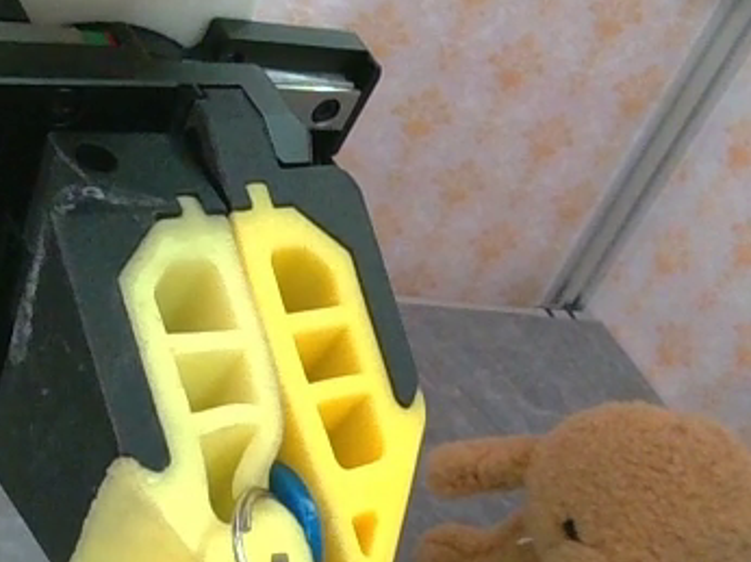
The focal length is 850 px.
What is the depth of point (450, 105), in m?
0.781
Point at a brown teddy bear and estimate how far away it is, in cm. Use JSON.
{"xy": [647, 515], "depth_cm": 39.9}
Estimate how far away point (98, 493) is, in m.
0.110
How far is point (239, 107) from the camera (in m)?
0.131
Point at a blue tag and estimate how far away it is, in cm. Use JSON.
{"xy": [285, 487], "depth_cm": 11.6}
